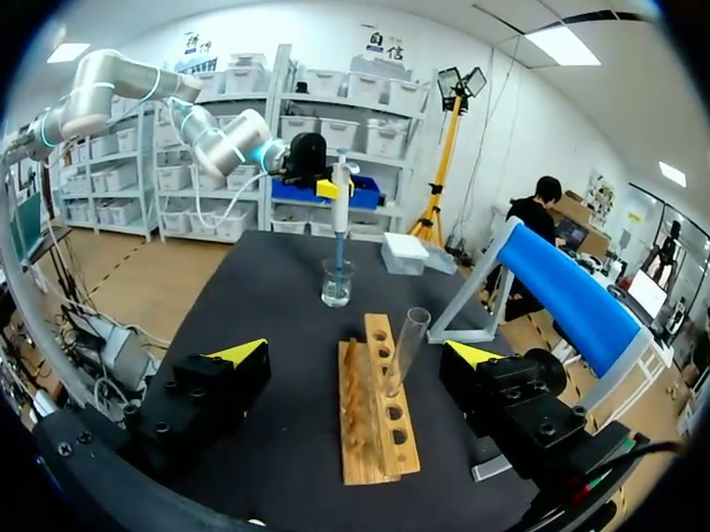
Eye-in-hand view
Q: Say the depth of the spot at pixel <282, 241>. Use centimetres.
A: I'd estimate 71.3 centimetres.
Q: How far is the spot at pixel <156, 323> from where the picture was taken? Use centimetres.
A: The camera is 112.6 centimetres from the spot at pixel <156, 323>.
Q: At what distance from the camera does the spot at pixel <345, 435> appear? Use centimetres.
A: Maybe 25.7 centimetres.
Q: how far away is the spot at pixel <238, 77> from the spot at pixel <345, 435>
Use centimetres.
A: Just about 221.6 centimetres.
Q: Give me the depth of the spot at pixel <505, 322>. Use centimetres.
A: It's about 171.4 centimetres away.
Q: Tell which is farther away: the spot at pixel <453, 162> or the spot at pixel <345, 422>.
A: I think the spot at pixel <453, 162>.
